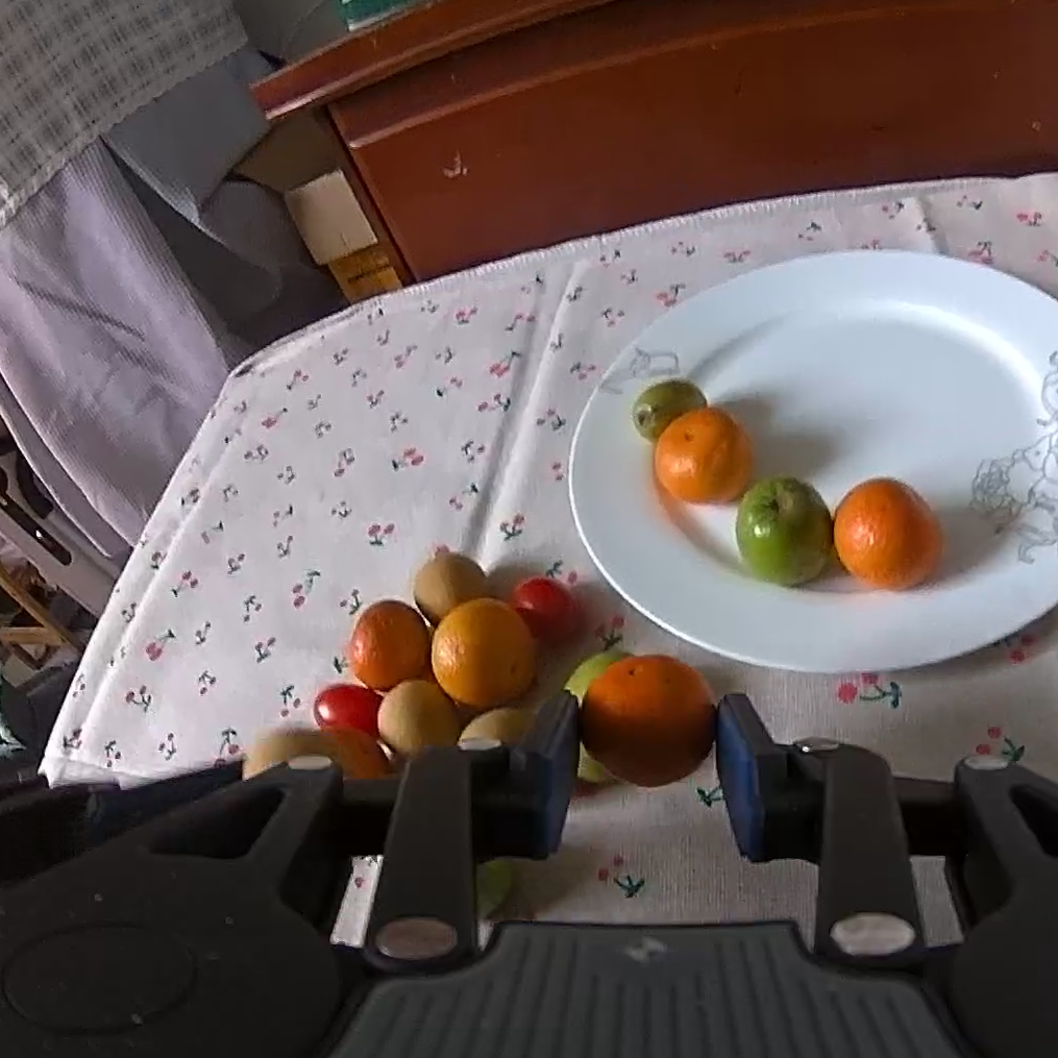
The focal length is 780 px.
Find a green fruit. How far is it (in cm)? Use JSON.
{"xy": [784, 525], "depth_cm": 21.6}
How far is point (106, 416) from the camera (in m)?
0.57
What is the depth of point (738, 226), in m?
0.38
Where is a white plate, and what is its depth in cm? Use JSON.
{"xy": [945, 374], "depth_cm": 27.4}
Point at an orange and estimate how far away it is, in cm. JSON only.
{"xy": [888, 535], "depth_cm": 20.3}
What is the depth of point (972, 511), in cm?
23.2
